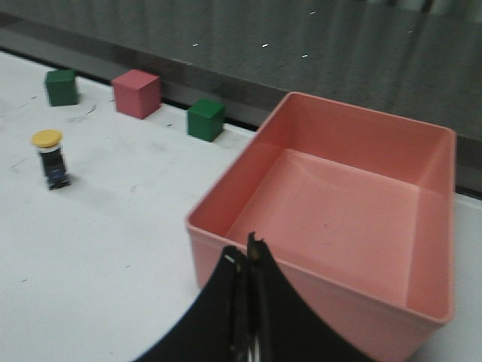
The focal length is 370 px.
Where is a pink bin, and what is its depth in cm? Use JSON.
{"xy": [331, 227], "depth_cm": 49.4}
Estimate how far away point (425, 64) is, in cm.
67.8
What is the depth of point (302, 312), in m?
0.076
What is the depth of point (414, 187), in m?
0.560
